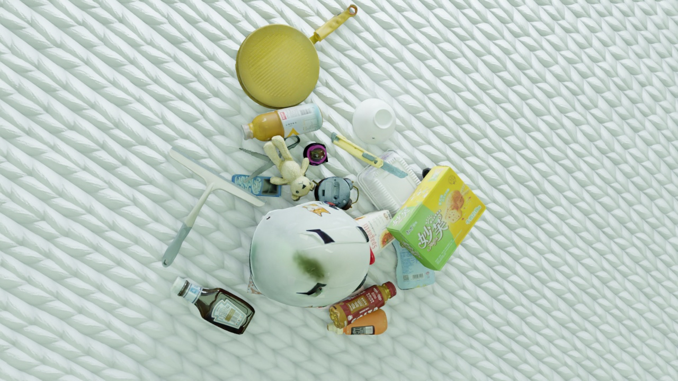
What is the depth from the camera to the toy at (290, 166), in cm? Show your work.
Opposite edges: (263, 146), (313, 188)
Actual size parallel to the image plane ≈ 15.2 cm
Size in pixels = √((313 − 263)² + (188 − 146)²) = 65 px
Focal length ≈ 490 px
Distance from the camera = focal length × actual size / size in pixels = 490 × 15.2 / 65 = 114.6 cm
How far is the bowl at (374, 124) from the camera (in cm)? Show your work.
Opposite edges: (374, 98), (374, 144)
Actual size parallel to the image plane ≈ 11.5 cm
Size in pixels = 144 − 98 = 46 px
Distance from the camera = focal length × actual size / size in pixels = 490 × 11.5 / 46 = 122.5 cm
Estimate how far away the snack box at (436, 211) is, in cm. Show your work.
Opposite edges: (464, 182), (409, 252)
Actual size parallel to the image plane ≈ 21.6 cm
Size in pixels = √((464 − 409)² + (252 − 182)²) = 89 px
Distance from the camera = focal length × actual size / size in pixels = 490 × 21.6 / 89 = 118.9 cm
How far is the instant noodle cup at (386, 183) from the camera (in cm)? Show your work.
Opposite edges: (366, 166), (400, 208)
Actual size parallel to the image plane ≈ 13.5 cm
Size in pixels = √((400 − 366)² + (208 − 166)²) = 54 px
Distance from the camera = focal length × actual size / size in pixels = 490 × 13.5 / 54 = 122.5 cm
